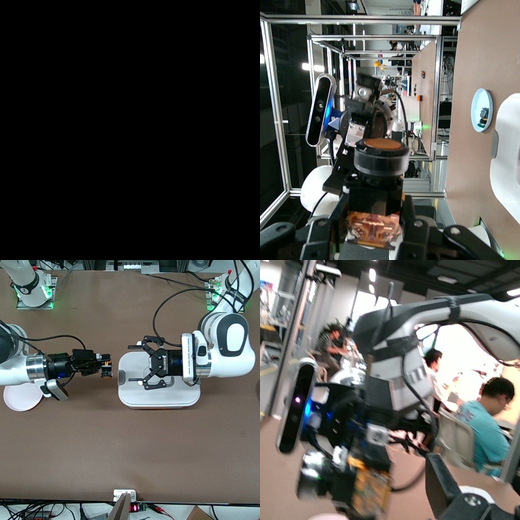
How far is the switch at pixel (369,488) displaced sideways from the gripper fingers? Right: 1.9 cm.
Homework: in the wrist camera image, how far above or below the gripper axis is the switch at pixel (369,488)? Down: 9.4 cm.
